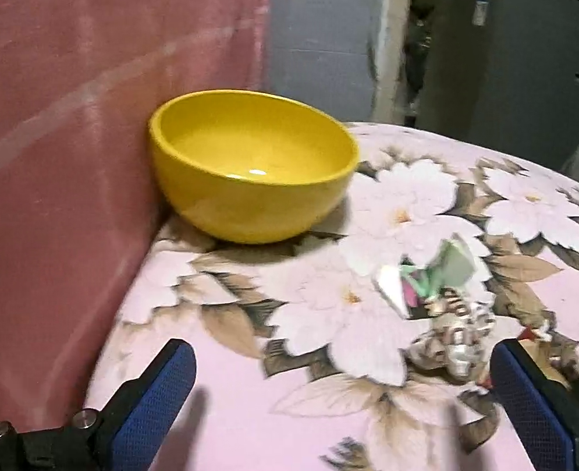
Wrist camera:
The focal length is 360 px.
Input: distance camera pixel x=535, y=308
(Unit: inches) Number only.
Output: 7.2
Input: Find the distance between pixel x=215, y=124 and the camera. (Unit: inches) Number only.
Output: 10.6
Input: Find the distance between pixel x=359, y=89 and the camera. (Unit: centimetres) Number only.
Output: 60.5
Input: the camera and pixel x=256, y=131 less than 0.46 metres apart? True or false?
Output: true
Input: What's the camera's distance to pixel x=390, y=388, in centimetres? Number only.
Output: 14.1
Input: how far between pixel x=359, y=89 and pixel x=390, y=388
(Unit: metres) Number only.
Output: 0.576
